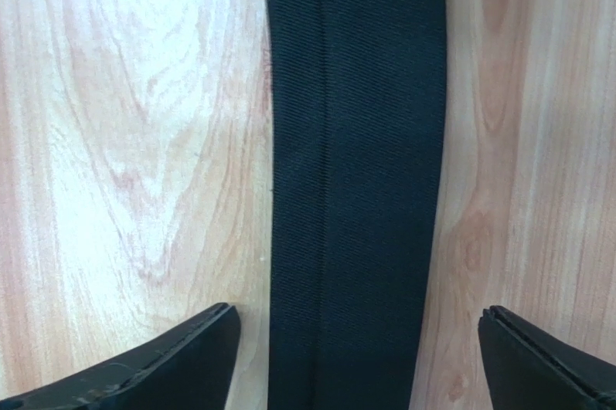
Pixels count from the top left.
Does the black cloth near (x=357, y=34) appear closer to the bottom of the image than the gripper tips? No.
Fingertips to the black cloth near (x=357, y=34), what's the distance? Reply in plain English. Estimated at 8.1 centimeters.
